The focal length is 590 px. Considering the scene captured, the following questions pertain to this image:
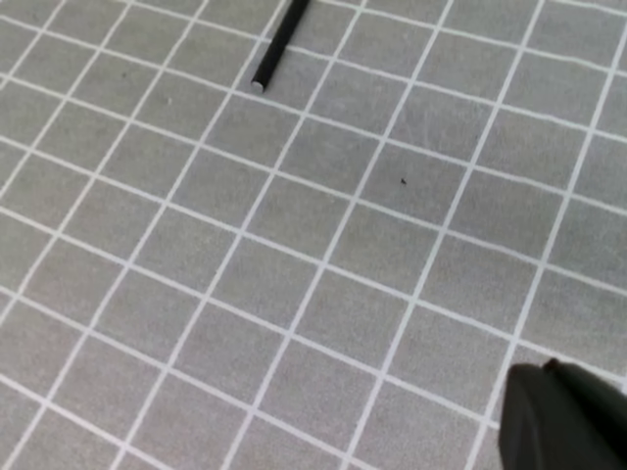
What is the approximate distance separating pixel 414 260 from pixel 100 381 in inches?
6.72

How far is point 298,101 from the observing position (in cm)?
34.8

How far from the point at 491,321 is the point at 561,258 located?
0.047 m

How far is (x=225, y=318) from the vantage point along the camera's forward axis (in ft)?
1.001

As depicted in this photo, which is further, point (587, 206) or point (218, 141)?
point (218, 141)

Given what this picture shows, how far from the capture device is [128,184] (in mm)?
346

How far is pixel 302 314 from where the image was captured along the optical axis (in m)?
0.299

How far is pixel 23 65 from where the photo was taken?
0.395 m

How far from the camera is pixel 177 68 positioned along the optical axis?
14.68 inches

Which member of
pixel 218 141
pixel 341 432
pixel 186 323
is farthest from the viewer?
pixel 218 141

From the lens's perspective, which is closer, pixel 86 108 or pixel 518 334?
pixel 518 334

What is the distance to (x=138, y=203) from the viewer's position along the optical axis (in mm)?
340

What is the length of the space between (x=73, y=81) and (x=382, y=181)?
0.691 feet

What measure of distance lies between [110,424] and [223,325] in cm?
7.3

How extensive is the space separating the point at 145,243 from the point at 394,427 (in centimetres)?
16.4

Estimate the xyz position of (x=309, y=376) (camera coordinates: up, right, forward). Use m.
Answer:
(-0.060, 0.003, 0.287)

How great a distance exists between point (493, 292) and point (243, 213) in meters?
0.136

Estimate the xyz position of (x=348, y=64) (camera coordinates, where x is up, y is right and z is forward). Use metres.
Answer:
(0.111, 0.026, 0.353)

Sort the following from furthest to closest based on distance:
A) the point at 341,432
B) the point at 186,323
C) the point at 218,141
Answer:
the point at 218,141 → the point at 186,323 → the point at 341,432

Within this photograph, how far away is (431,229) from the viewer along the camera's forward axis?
0.306 metres

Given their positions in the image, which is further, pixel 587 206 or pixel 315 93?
pixel 315 93

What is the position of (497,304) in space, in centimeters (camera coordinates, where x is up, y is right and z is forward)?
(-2.5, 9.2, 28.6)

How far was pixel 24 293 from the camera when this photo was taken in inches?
12.95
